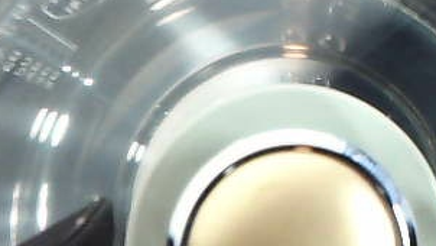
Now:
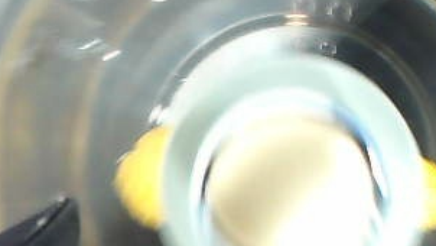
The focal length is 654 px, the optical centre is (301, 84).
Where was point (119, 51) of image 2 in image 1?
[93, 79]
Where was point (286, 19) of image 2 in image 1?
[282, 53]
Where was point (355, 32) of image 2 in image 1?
[357, 70]
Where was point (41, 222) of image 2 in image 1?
on the gripper
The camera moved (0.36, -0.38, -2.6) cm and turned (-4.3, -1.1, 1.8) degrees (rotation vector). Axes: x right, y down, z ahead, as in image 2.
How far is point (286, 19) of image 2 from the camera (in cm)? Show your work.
Same point in image 1: (282, 53)
Lens distortion: small
Corrected for the turn = (282, 53) rotated by (4.3, 1.1, -1.8) degrees = (293, 4)
Parallax in y = 4 - 19 = -15 px
Pixels from centre = 4 - 84 = -80 px
Depth = (focal length × move down - pixels from centre × move ahead) / parallax = (654 × (-0.38) - (-80) × (-2.6)) / (-15) = (-248.52 - 208) / (-15) = -456.52 / (-15) = 30.4 cm
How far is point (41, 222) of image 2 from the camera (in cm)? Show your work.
Same point in image 1: it moves with the camera, so can't triangulate
Depth by eye ≈ 11.7 cm
